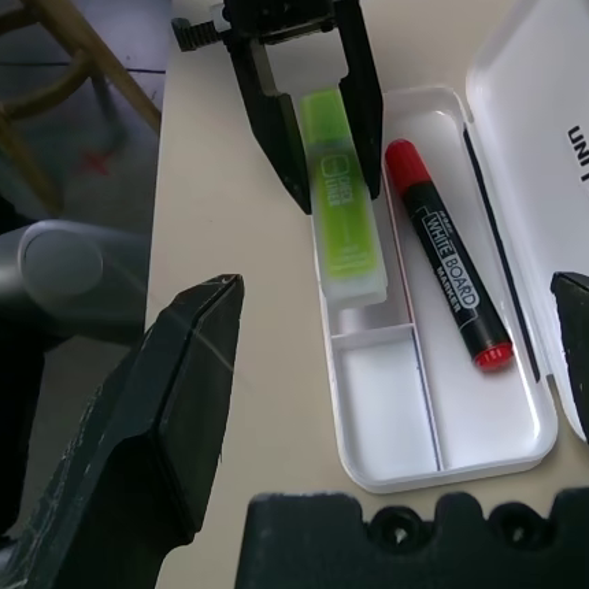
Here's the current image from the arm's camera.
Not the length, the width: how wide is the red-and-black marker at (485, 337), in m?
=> 0.017 m
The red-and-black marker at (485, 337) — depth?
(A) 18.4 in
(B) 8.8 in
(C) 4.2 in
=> (B) 8.8 in
